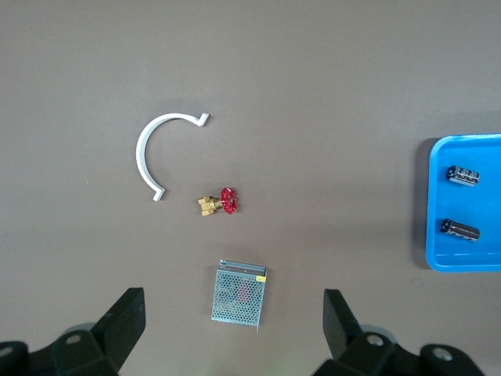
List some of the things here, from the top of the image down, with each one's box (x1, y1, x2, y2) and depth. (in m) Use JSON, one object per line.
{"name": "white plastic hook", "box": [136, 113, 209, 201], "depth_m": 0.592}
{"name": "blue plastic tray", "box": [426, 134, 501, 272], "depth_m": 0.596}
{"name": "black cylindrical capacitor", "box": [446, 165, 480, 186], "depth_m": 0.559}
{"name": "brass valve", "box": [198, 187, 238, 216], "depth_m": 0.576}
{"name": "black cylindrical capacitor", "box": [440, 219, 480, 242], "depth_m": 0.581}
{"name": "metal power supply", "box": [211, 260, 267, 327], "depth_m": 0.607}

